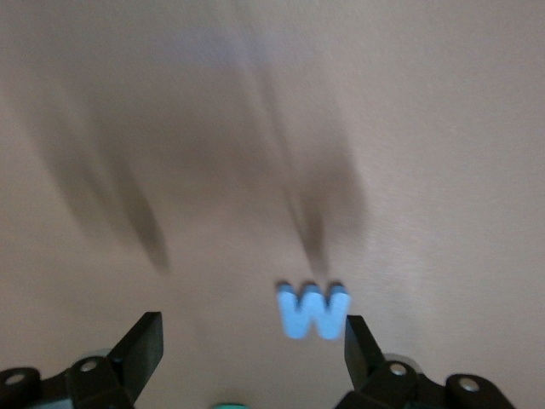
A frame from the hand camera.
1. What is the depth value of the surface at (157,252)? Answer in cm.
About 18.4 centimeters
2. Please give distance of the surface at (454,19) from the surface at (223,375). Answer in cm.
About 22.9 centimeters
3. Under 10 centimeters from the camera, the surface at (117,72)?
No
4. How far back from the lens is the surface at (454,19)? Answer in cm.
About 14.1 centimeters
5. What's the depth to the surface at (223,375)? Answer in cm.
About 21.0 centimeters
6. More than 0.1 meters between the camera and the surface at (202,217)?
Yes
